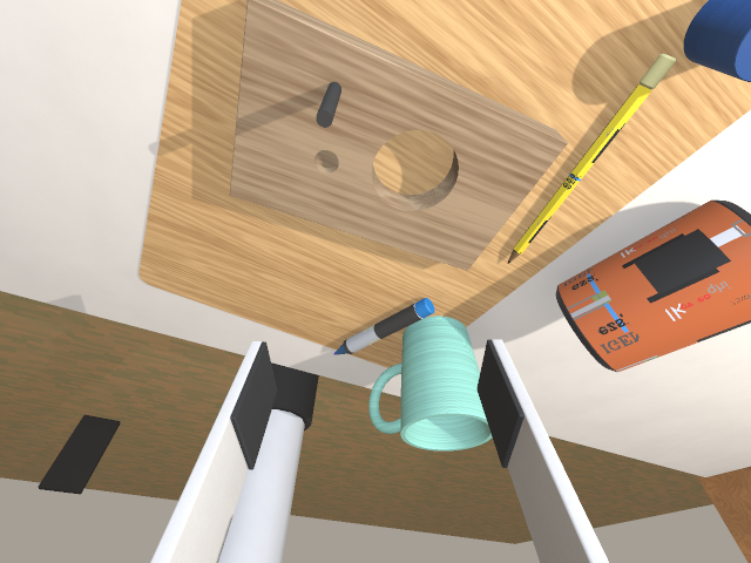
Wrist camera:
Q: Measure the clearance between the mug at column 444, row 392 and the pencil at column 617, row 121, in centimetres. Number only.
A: 7.7
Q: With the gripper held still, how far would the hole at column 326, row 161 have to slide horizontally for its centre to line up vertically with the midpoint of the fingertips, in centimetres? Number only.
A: 3.3
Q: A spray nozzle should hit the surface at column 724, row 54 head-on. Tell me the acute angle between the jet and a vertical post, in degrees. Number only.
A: 90
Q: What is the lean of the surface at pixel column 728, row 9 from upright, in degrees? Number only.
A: 0
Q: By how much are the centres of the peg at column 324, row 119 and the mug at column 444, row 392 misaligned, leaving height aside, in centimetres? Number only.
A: 23.6
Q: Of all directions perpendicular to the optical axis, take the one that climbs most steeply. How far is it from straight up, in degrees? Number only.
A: 46
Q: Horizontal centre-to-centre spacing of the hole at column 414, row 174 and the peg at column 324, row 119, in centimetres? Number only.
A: 6.0
